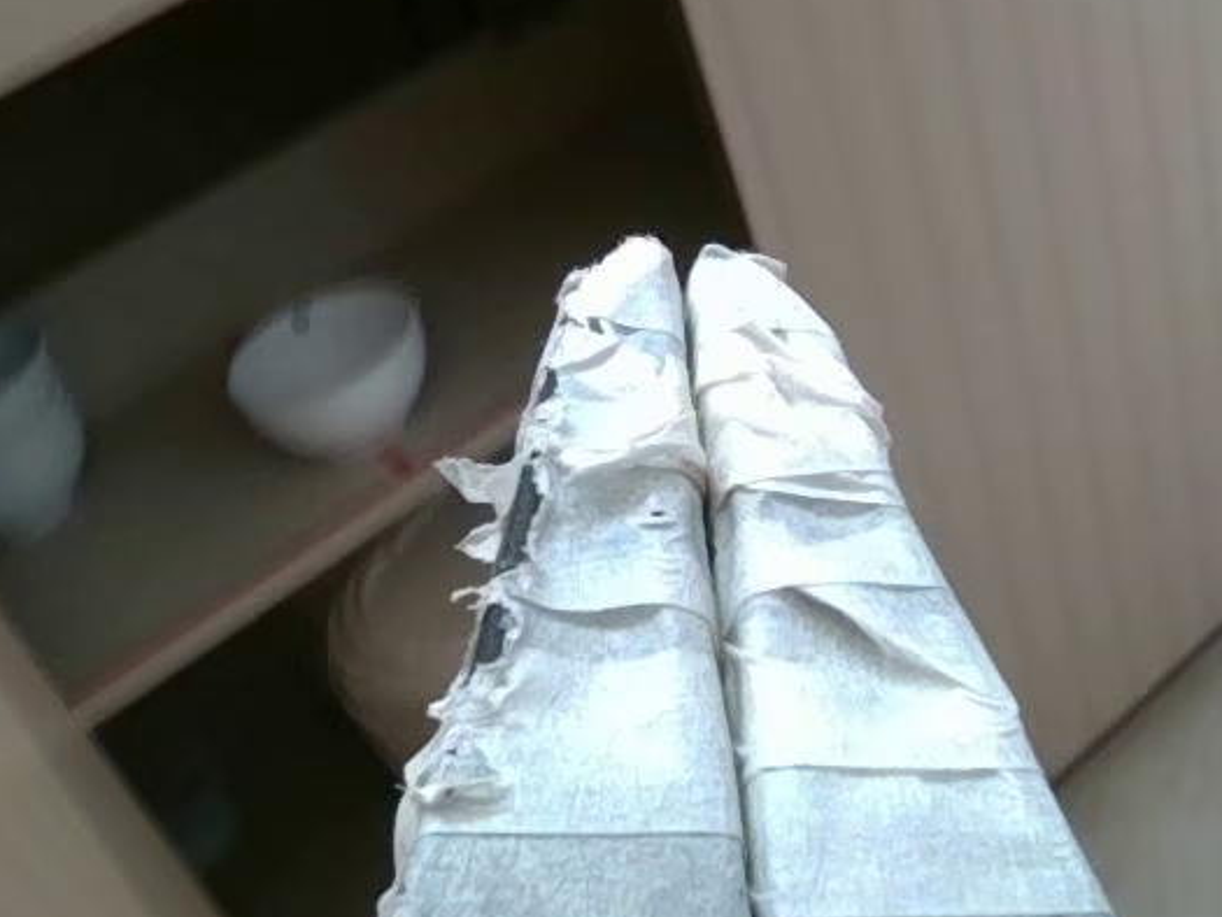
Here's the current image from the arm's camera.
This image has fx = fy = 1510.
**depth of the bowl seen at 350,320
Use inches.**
35.7

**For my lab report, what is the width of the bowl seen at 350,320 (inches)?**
4.6

